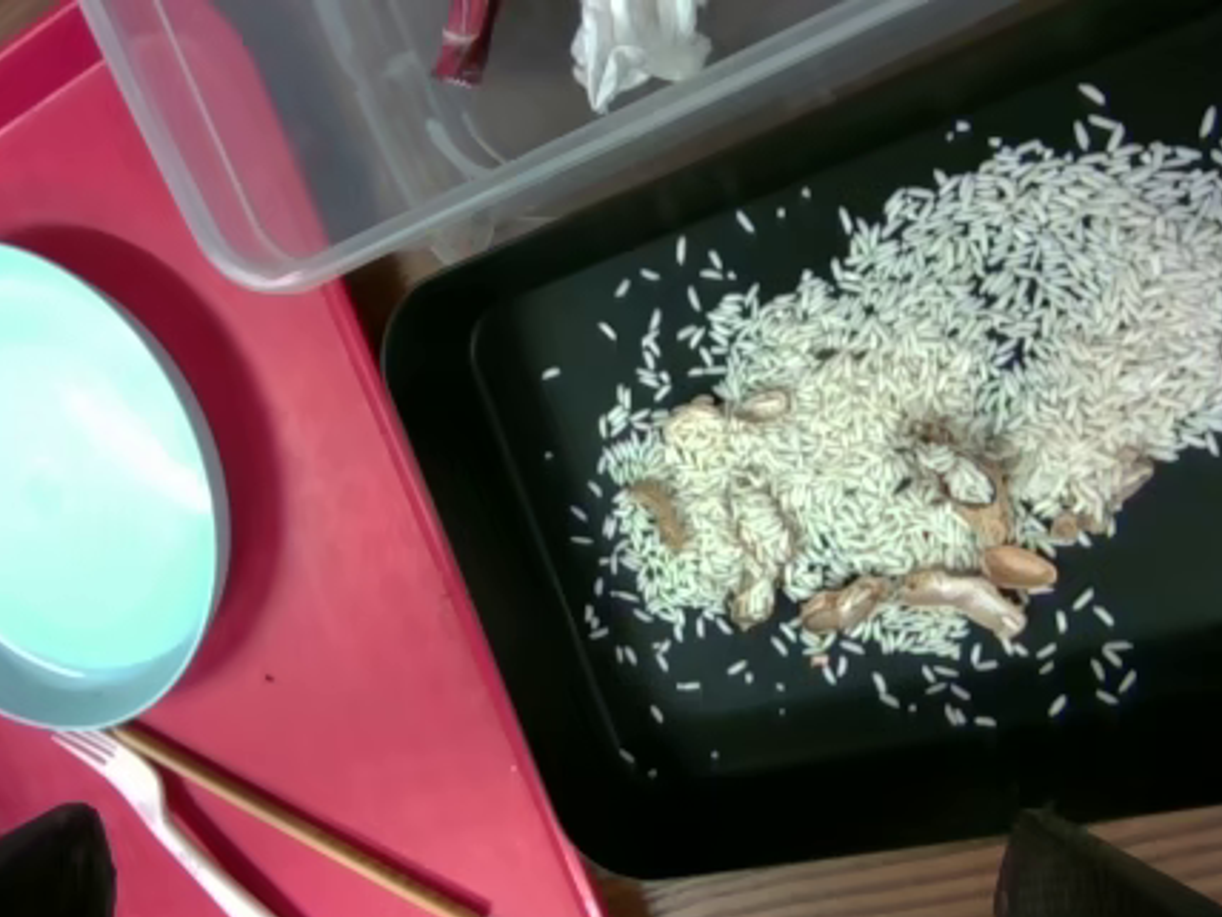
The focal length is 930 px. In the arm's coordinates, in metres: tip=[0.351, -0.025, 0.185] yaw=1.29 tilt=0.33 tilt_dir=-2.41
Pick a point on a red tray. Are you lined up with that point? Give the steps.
Red tray: pixel (338, 698)
Where the gripper would land: (740, 475)
Gap right in the picture ~ -0.142 m
Gap up in the picture ~ -0.094 m
Picture right, in the arm's axes = (cos(yaw), sin(yaw)) = (cos(1.29), sin(1.29)) = (0.277, 0.961)
Picture up, in the arm's axes = (-sin(yaw), cos(yaw)) = (-0.961, 0.277)
Move = gap right * picture right + gap up * picture up = -0.142 * (0.277, 0.961) + (-0.094) * (-0.961, 0.277) = (0.051, -0.162) m
Target = tip + move = (0.351, -0.025) + (0.051, -0.162) = (0.402, -0.187) m
Length of the move = sqrt(0.051**2 + (-0.162)**2) = 0.170 m
Lined up (within 0.02 m)? 0.170 >= 0.02, so no
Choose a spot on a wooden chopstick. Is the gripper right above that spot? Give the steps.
Wooden chopstick: pixel (364, 861)
Where the gripper would land: (740, 475)
Gap right in the picture ~ -0.134 m
Gap up in the picture ~ -0.160 m
Picture right, in the arm's axes = (cos(yaw), sin(yaw)) = (cos(1.29), sin(1.29)) = (0.277, 0.961)
Picture up, in the arm's axes = (-sin(yaw), cos(yaw)) = (-0.961, 0.277)
Move = gap right * picture right + gap up * picture up = -0.134 * (0.277, 0.961) + (-0.160) * (-0.961, 0.277) = (0.117, -0.173) m
Target = tip + move = (0.351, -0.025) + (0.117, -0.173) = (0.468, -0.198) m
Length of the move = sqrt(0.117**2 + (-0.173)**2) = 0.209 m
Lined up (within 0.02 m)? 0.209 >= 0.02, so no
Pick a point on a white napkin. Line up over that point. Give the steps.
White napkin: pixel (640, 44)
Where the gripper would land: (740, 475)
Gap right in the picture ~ -0.027 m
Gap up in the picture ~ 0.112 m
Picture right, in the arm's axes = (cos(yaw), sin(yaw)) = (cos(1.29), sin(1.29)) = (0.277, 0.961)
Picture up, in the arm's axes = (-sin(yaw), cos(yaw)) = (-0.961, 0.277)
Move = gap right * picture right + gap up * picture up = -0.027 * (0.277, 0.961) + 0.112 * (-0.961, 0.277) = (-0.115, 0.005) m
Target = tip + move = (0.351, -0.025) + (-0.115, 0.005) = (0.236, -0.020) m
Length of the move = sqrt((-0.115)**2 + 0.005**2) = 0.115 m
Lined up before moving (within 0.02 m)? 0.115 >= 0.02, so no
